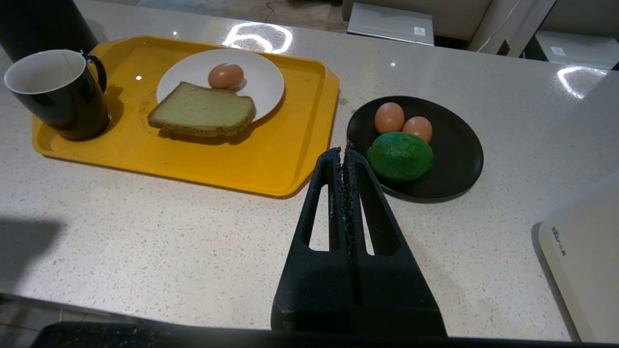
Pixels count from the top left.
Find the distance between the white appliance near (587,251) and the camera.
[a] 0.31 metres [b] 0.20 metres
-> [a] 0.31 metres
please estimate depth for point (235,205)
[a] 0.40 metres [b] 0.65 metres
-> [a] 0.40 metres
Estimate the camera's range to point (299,107).
[a] 1.03 metres [b] 0.51 metres
-> [b] 0.51 metres
From the camera's point of view, which is nearer: point (449,19) or point (255,180)?
[a] point (255,180) [b] point (449,19)
-> [a] point (255,180)
closer one? point (123,152) / point (537,259)
[a] point (123,152) [b] point (537,259)
-> [b] point (537,259)
Point (85,71): less than 0.2 metres from camera?
[a] No [b] Yes
-> [a] No
